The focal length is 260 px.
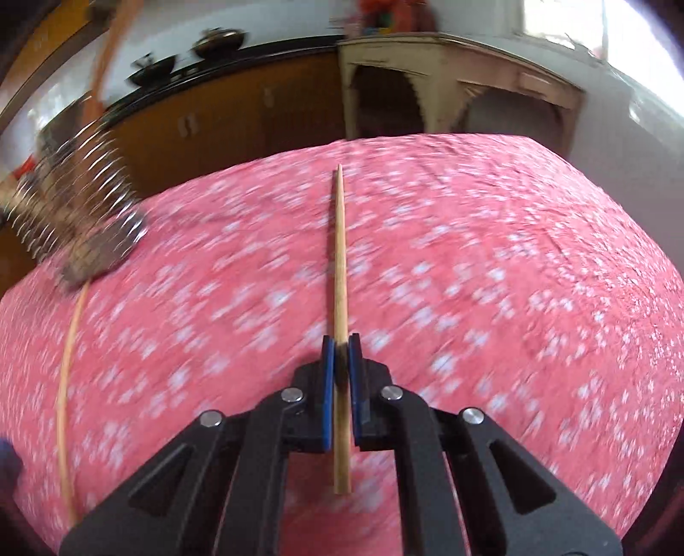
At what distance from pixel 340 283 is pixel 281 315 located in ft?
0.124

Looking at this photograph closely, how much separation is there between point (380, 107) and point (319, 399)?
123.6 cm

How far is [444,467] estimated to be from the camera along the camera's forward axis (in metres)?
0.047

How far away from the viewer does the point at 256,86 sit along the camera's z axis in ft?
2.931

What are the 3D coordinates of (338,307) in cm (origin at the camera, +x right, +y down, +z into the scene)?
(-0.1, 1.5, 13.8)

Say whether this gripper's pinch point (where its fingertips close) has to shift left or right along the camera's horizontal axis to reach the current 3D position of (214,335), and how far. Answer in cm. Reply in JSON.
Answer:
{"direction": "left", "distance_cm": 7.3}

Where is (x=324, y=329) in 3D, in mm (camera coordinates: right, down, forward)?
(-8, 26, 134)

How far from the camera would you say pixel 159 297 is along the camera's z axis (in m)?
0.153

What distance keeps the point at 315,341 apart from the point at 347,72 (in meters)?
1.207

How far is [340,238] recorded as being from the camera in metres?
0.172

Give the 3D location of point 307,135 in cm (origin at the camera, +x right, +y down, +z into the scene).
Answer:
(-16.8, -72.0, 117.2)

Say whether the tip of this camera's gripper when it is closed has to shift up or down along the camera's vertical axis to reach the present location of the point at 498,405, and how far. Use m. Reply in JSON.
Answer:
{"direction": "down", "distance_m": 0.024}

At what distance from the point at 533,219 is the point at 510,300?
113 mm

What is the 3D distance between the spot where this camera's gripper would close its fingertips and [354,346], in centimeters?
2.4

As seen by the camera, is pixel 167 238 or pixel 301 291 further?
pixel 167 238

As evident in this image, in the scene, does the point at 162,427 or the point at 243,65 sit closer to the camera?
the point at 162,427

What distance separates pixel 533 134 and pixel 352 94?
883 mm

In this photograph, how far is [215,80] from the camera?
2.619 feet

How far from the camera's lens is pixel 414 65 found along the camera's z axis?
1.607 ft

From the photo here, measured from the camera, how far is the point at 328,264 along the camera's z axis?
6.48 inches

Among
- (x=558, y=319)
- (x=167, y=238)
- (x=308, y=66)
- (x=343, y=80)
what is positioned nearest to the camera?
(x=558, y=319)

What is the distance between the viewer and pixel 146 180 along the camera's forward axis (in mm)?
982

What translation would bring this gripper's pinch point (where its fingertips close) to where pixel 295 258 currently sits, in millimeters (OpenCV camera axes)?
(-31, -50, 40)

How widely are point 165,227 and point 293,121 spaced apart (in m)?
1.138

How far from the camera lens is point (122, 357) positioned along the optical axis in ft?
0.402

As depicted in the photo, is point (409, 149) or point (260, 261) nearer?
point (260, 261)

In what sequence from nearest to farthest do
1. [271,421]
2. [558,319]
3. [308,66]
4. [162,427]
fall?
[271,421]
[162,427]
[558,319]
[308,66]
